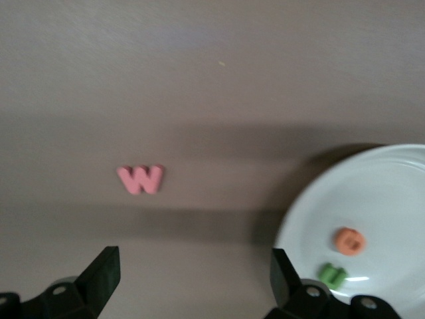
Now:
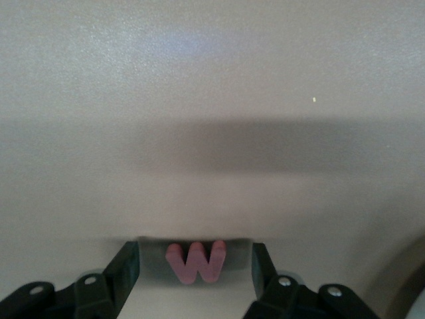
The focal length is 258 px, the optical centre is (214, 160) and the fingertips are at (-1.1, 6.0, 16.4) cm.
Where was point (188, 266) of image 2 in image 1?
[134, 179]
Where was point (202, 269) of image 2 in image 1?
[145, 183]
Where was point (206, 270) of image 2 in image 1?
[147, 183]
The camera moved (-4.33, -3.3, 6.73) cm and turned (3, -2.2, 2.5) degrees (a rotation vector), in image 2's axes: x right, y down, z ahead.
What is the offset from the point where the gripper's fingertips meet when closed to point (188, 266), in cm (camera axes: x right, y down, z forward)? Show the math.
Same point in image 1: (134, 179)
Lens distortion: small
With the camera's turn undone = (134, 179) rotated by (-3, 2.2, -2.5) degrees = (146, 196)
Disparity in y = 196 - 266 = -70 px
Pixels from centre = 196 - 160 = 36 px
Depth = (focal length * move down - pixels from centre * move ahead) / disparity = (258 * (-3.3) - 36 * 6.73) / (-70) = (-851.4 - 242.28) / (-70) = -1093.68 / (-70) = 15.6 cm
Right of the camera = (x - centre x) * depth / focal length = (188 - 214) * 15.6 / 258 = -1.6 cm
Down from the camera = (y - centre y) * depth / focal length = (266 - 160) * 15.6 / 258 = 6.4 cm
Offset = (right, down, depth) - fingertips = (-1.6, 6.4, 15.6) - (-1.1, 6.0, 16.4) = (-0.5, 0.4, -0.8) cm
Would the fingertips close on that exact spot? yes
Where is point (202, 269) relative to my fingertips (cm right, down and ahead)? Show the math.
Same point in image 1: (145, 183)
Lens distortion: small
With the camera's turn undone = (145, 183) rotated by (-3, 2.2, -2.5) degrees = (156, 199)
Disparity in y = 199 - 269 = -70 px
Pixels from centre = 199 - 160 = 39 px
Depth = (focal length * move down - pixels from centre * move ahead) / disparity = (258 * (-3.3) - 39 * 6.73) / (-70) = (-851.4 - 262.47) / (-70) = -1113.87 / (-70) = 15.9 cm
Right of the camera = (x - centre x) * depth / focal length = (202 - 214) * 15.9 / 258 = -0.7 cm
Down from the camera = (y - centre y) * depth / focal length = (269 - 160) * 15.9 / 258 = 6.7 cm
Offset = (right, down, depth) - fingertips = (-0.7, 6.7, 15.9) - (-1.1, 6.0, 16.4) = (0.4, 0.7, -0.5) cm
Would the fingertips close on that exact spot? yes
